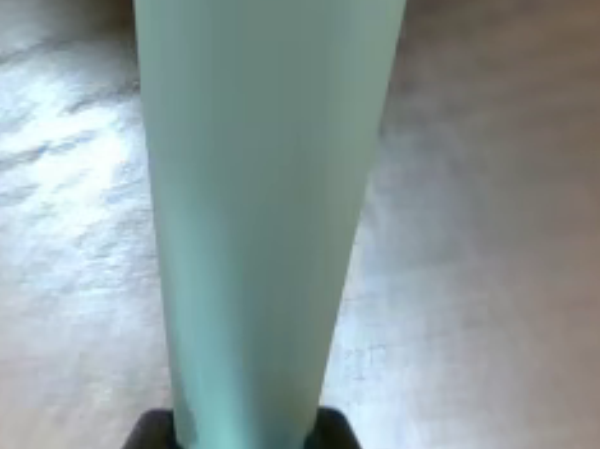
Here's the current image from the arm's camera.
> Pixel 391,338 is less than 4.9 cm from camera, true? Yes or no?
no
> which one closer to camera, pixel 407,432 or pixel 555,72? Tell me briefly.
Pixel 555,72, I think.
> How far does the camera sit from pixel 593,241, in cm? Tell me briefly.
I'd estimate 10.2 cm.
> What distance is pixel 483,233 from the camera at, in cm? Tell me briefly.
That's 10.0 cm.
> depth from camera for pixel 151,299
Give it in cm. Tell me briefly.
I'd estimate 10.5 cm.
> Tell me how far it is between pixel 483,233 and pixel 555,72. Give it in cm. Tell me briefly.
I'd say 2.2 cm.
